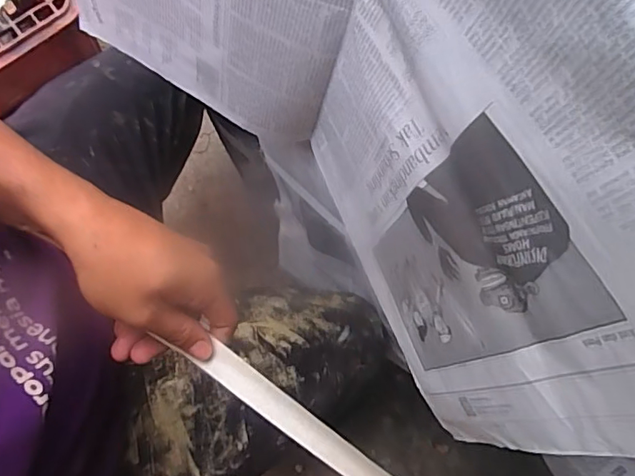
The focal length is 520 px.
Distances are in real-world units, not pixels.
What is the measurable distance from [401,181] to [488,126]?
0.318 ft

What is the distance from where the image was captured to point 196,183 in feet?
3.038

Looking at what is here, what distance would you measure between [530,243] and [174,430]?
1.308 feet

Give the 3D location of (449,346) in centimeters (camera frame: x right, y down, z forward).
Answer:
(8.7, 7.3, 37.6)

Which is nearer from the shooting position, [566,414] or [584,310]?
[584,310]

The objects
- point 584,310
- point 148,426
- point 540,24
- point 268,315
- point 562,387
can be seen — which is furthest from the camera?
point 268,315

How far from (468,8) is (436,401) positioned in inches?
11.59

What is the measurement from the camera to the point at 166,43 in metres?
0.478

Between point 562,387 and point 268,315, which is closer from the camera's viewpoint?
point 562,387

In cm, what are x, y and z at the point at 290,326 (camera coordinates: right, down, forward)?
(-3.5, 10.1, 60.2)

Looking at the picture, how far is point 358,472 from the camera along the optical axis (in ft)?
1.184

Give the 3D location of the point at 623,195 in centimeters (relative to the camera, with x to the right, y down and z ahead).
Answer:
(11.6, -1.7, 22.1)

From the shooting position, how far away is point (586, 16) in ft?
0.657

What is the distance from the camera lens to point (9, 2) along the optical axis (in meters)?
0.691

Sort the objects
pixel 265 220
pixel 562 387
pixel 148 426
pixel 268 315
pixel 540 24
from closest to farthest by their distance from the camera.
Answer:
pixel 540 24, pixel 562 387, pixel 148 426, pixel 268 315, pixel 265 220

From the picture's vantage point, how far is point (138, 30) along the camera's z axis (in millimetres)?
480

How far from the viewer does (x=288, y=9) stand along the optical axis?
364mm

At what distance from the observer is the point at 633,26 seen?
0.188 metres

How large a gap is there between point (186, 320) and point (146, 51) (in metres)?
0.298

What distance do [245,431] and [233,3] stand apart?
0.409 m

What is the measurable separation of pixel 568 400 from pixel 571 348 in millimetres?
34

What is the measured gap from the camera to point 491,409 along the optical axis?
35.6 cm

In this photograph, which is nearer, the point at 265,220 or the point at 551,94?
the point at 551,94
